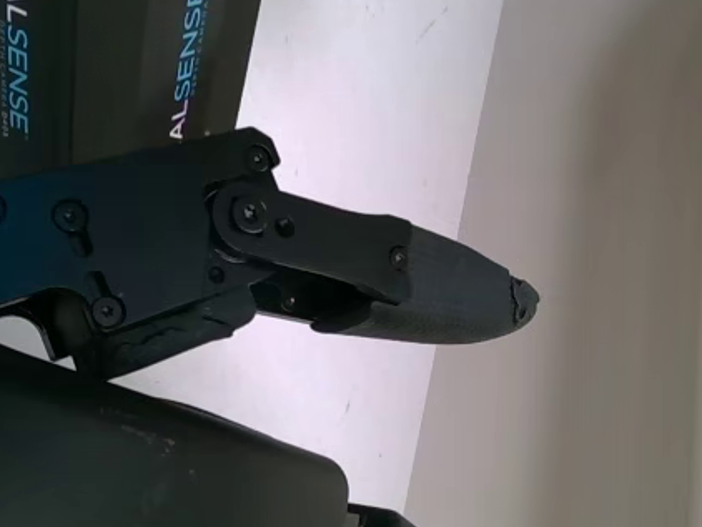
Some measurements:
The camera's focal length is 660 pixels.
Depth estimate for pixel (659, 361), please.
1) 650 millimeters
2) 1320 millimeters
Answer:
1
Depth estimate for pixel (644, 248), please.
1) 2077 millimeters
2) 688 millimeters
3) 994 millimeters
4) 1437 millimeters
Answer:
2
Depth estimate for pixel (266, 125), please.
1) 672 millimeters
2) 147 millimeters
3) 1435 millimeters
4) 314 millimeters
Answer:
4
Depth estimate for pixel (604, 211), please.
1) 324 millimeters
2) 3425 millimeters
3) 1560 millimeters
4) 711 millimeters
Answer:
4
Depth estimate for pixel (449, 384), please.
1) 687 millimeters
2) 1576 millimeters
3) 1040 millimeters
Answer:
1
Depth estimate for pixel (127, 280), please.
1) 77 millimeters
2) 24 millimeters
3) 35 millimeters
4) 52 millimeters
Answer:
1
